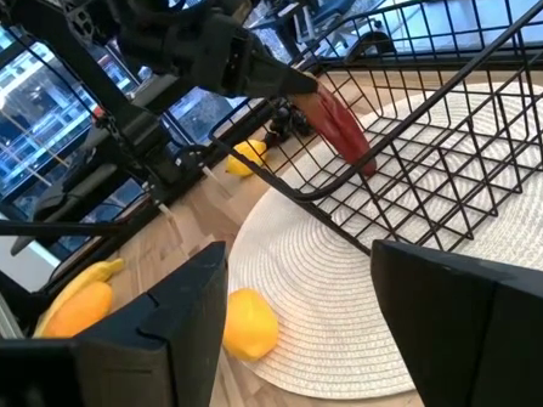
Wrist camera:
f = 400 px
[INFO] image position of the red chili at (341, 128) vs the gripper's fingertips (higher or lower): higher
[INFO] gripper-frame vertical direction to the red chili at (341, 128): down
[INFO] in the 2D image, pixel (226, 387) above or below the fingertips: below
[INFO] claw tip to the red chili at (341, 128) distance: 0.307 metres
